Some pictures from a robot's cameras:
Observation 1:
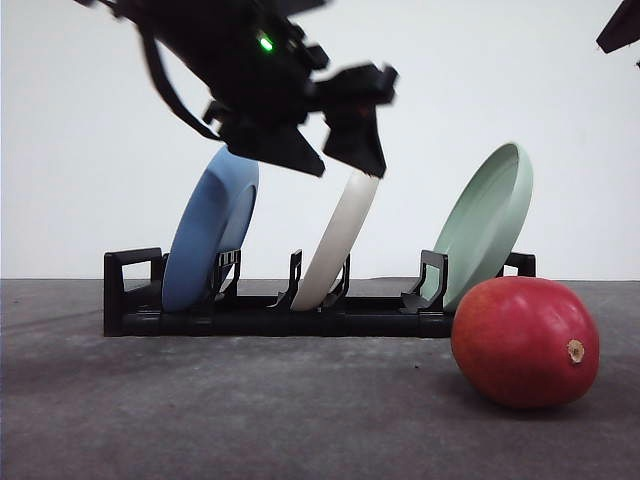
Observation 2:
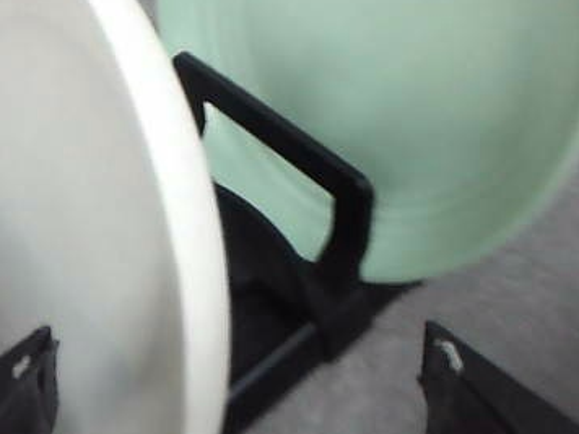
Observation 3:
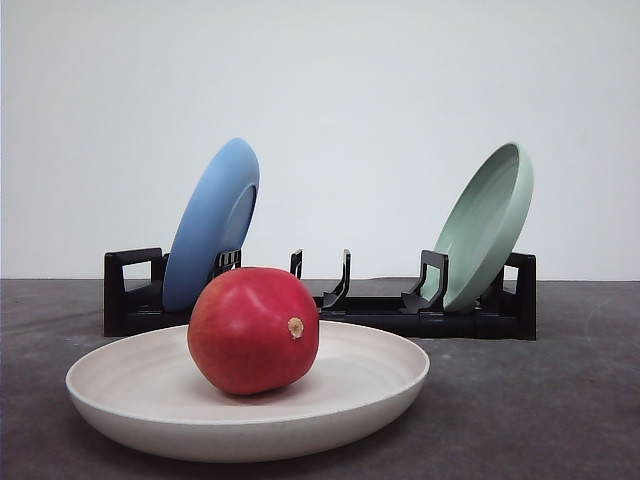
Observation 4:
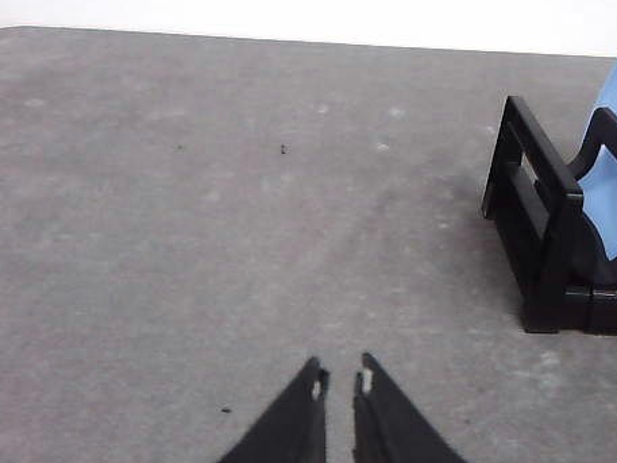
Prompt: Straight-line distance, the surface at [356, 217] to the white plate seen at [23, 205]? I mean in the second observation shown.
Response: ~0.114 meters

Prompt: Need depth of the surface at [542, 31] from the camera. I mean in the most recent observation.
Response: Roughly 0.681 meters.

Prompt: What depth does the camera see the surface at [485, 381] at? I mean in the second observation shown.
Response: It's 0.109 meters away.

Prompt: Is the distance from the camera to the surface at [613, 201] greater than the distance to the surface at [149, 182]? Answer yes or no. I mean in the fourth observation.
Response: no

